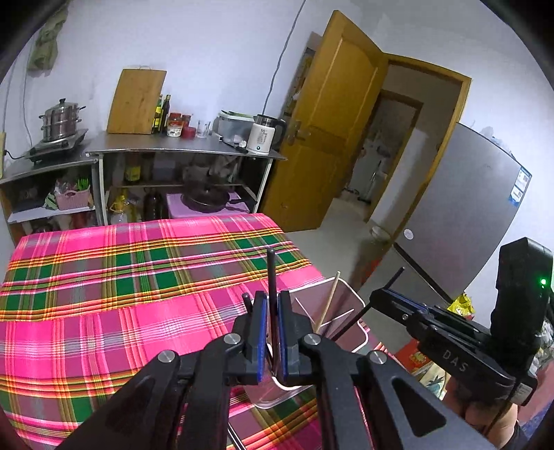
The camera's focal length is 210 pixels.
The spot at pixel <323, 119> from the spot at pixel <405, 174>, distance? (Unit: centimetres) 172.7 cm
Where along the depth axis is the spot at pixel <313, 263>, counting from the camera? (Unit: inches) 69.3 in
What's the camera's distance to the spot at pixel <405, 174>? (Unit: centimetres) 236.7 cm
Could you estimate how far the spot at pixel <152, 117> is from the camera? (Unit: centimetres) 99.8 cm
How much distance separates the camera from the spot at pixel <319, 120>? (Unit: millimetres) 1350 mm
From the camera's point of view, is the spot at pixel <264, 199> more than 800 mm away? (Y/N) Y
